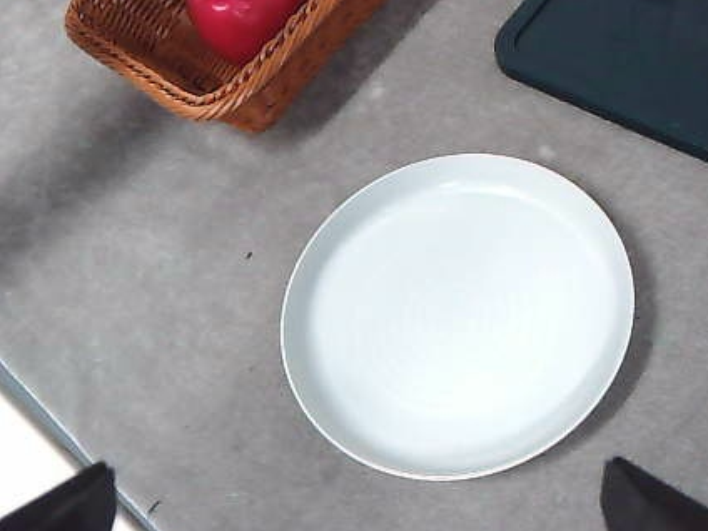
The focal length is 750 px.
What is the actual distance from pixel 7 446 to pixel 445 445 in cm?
27.6

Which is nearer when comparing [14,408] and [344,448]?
[344,448]

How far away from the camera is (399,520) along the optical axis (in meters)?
0.364

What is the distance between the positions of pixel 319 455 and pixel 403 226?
5.48 inches

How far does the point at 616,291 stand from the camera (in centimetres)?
37.1

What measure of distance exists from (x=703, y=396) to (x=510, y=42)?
243 mm

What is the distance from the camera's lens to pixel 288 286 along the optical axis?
1.406 feet

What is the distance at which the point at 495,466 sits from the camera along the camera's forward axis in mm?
348

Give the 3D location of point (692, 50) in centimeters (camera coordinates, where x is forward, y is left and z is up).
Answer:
(42.8, -18.9, 12.0)

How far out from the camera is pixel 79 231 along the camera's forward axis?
53.2cm

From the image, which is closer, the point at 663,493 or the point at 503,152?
the point at 663,493

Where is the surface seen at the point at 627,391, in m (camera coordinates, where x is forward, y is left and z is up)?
(0.357, -0.130, -0.060)

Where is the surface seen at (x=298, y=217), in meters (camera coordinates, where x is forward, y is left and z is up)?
(0.474, 0.035, 0.030)

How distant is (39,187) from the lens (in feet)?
1.863

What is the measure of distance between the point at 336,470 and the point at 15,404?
22.6cm

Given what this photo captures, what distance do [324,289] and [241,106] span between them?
126mm

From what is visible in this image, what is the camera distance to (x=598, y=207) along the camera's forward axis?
388mm

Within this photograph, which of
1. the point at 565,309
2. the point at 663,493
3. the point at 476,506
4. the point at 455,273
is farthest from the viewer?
the point at 455,273

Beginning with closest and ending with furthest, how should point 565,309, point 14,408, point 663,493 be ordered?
point 663,493 < point 565,309 < point 14,408

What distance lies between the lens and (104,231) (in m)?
0.525

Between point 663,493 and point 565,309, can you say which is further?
point 565,309

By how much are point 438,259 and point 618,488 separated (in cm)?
31.0

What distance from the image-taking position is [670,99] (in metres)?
0.417
